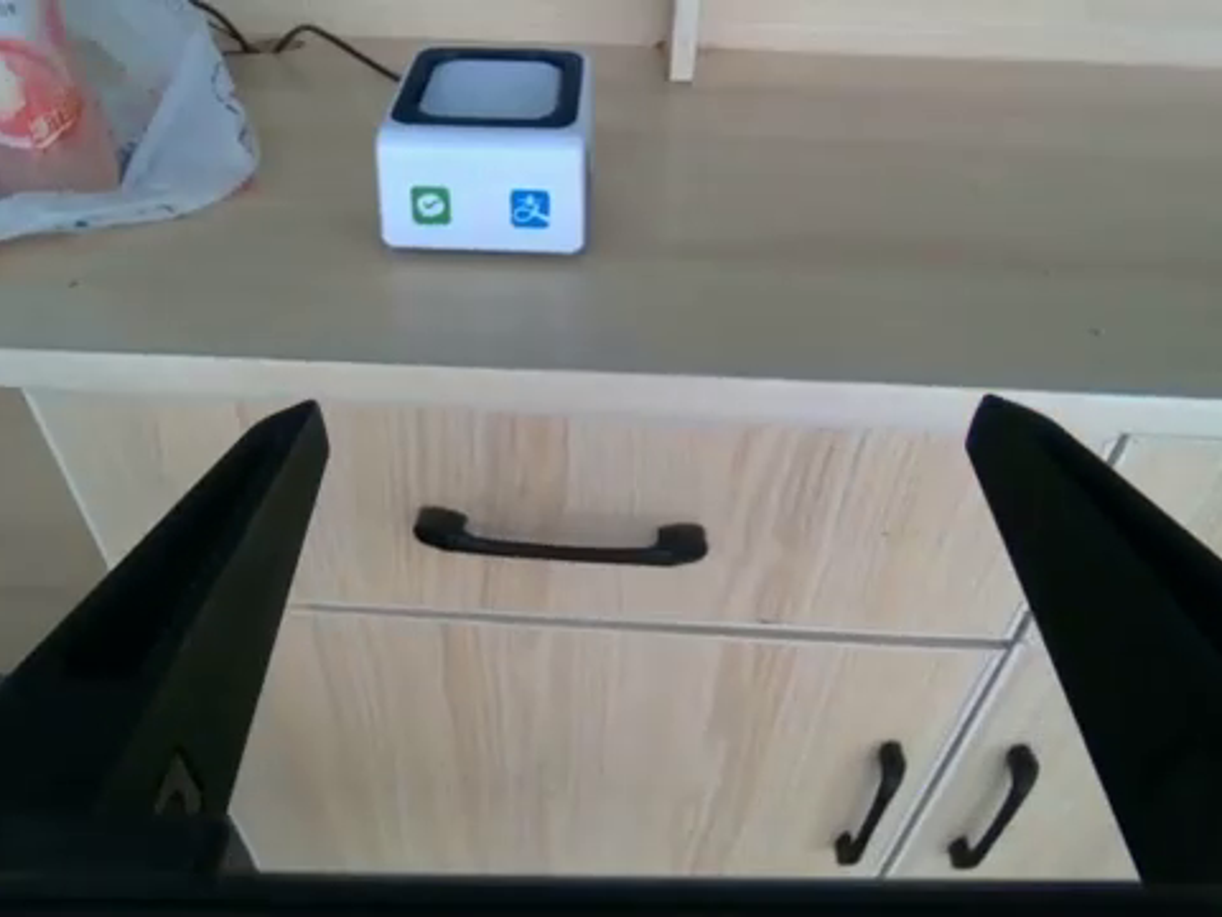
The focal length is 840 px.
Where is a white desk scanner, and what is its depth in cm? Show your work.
Pixel: (484, 128)
Endpoints: (377, 145), (588, 153)
Size in pixels = √((588 - 377)² + (153 - 145)²) = 211 px
Physical size ≈ 9.1 cm
Depth = focal length · physical size / size in pixels = 840 · 9.1 / 211 = 36.2 cm
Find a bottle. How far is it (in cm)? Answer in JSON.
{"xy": [39, 141], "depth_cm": 38.5}
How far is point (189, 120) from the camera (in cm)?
42.9
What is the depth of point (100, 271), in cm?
36.9
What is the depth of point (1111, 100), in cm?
60.4
